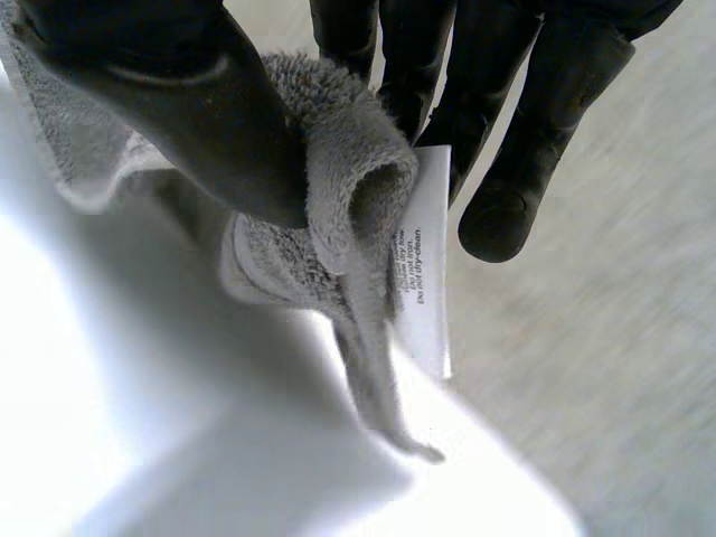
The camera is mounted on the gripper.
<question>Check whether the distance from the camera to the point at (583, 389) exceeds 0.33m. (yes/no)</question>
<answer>Yes.</answer>
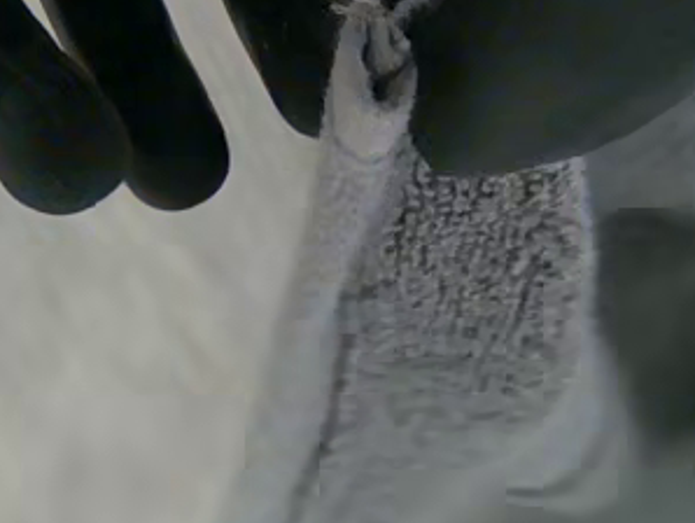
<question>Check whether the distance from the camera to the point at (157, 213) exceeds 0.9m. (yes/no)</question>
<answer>No.</answer>
